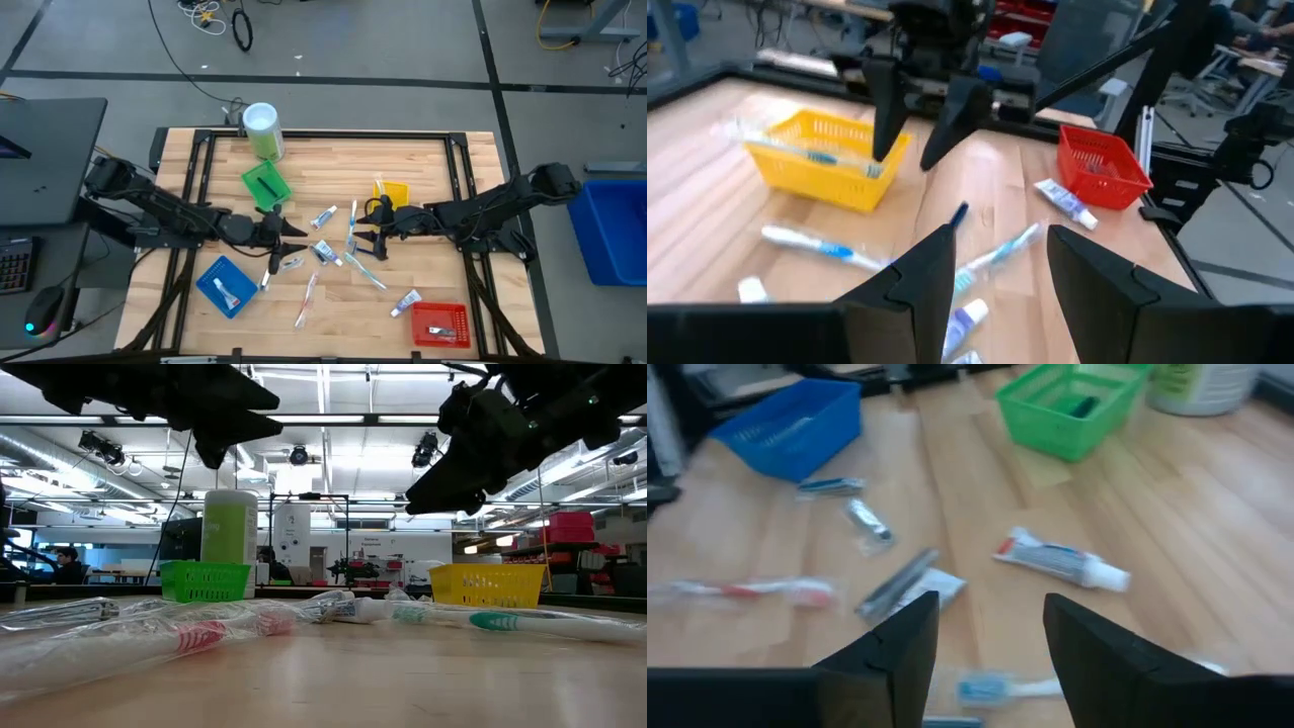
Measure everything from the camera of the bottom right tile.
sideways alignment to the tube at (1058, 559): 56mm right.
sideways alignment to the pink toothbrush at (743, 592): 204mm left.
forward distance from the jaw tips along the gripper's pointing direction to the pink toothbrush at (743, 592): 153mm.
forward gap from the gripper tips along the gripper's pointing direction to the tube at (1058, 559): 129mm.
